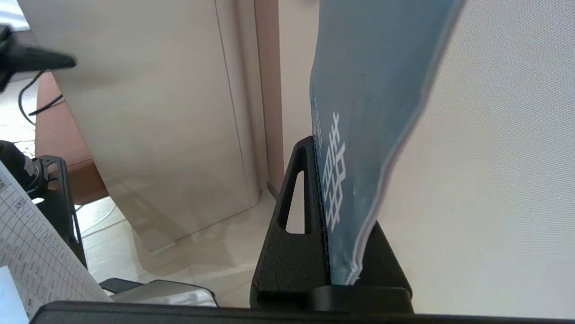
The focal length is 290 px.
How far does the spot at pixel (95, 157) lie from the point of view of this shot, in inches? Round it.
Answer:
Roughly 28 in
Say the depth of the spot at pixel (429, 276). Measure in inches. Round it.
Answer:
Roughly 15 in
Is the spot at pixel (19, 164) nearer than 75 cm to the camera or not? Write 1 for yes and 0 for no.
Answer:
1
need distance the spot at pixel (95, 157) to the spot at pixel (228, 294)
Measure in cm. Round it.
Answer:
Roughly 56 cm
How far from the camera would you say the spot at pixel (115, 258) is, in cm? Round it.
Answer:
Roughly 104 cm
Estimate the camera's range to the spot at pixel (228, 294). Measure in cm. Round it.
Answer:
Roughly 91 cm
